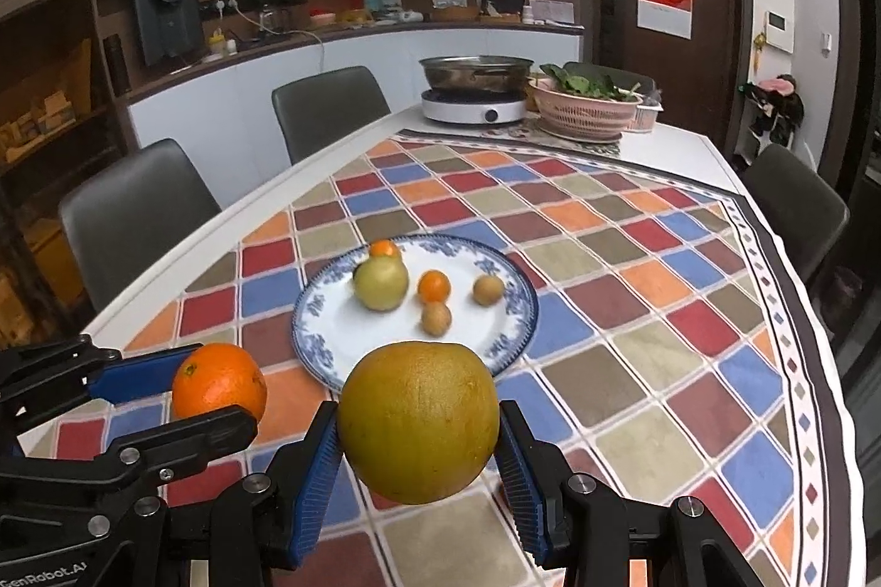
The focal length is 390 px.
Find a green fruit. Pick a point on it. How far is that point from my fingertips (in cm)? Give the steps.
Where the fingertips would meet: pixel (421, 412), depth ≈ 12.9 cm
Green fruit: pixel (382, 277), depth ≈ 32.9 cm
Forward = object depth - fingertip depth = 32.9 - 12.9 = 20.0 cm
Right of the fingertips ≈ -3.2 cm
Down from the fingertips ≈ -6.1 cm
Straight-line distance = sqrt(forward^2 + right^2 + down^2) = sqrt(20.0^2 + (-3.2)^2 + (-6.1)^2) = 21.2 cm
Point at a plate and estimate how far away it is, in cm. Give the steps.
Pixel: (334, 330)
Edges: (292, 322), (536, 296)
Span in pixels = sqrt((536 - 292)^2 + (322 - 296)^2) = 245 px
True span ≈ 22.1 cm
Distance = focal length * true span / span in pixels = 390 * 22.1 / 245 = 35.2 cm
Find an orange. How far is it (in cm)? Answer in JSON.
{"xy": [218, 376], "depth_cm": 12.5}
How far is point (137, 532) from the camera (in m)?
0.05
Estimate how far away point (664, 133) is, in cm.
80.2
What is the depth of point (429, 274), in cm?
34.8
